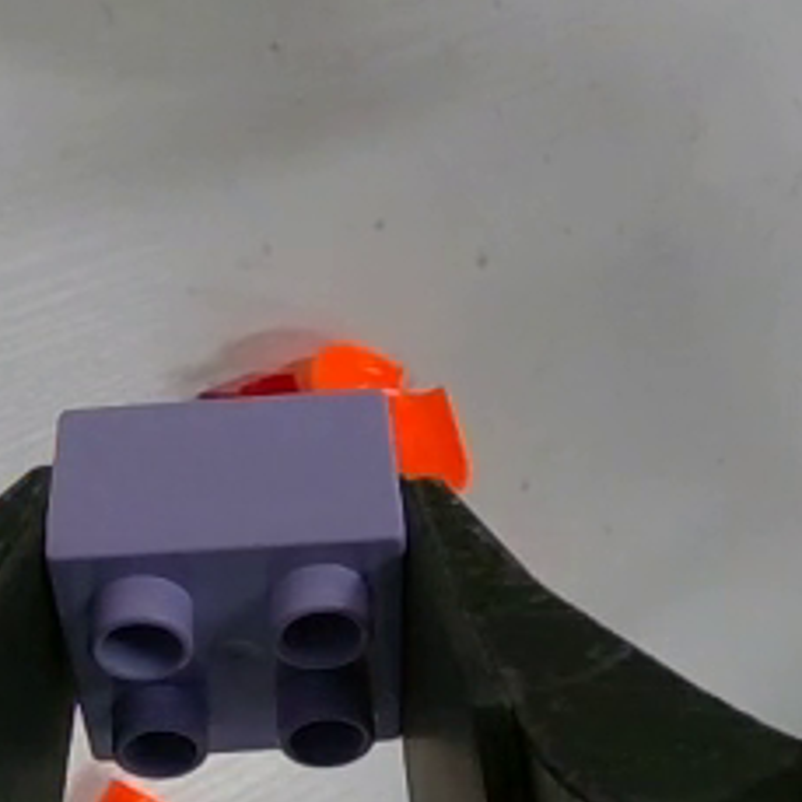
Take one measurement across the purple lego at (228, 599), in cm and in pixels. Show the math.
Real size ≈ 3.5 cm
Edge pixels: (217, 404), (238, 747)
Size in the image = √((238 − 217)² + (747 − 404)²) = 344 px
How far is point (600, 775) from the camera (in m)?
0.068
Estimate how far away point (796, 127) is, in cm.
44.7
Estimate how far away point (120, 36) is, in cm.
32.1
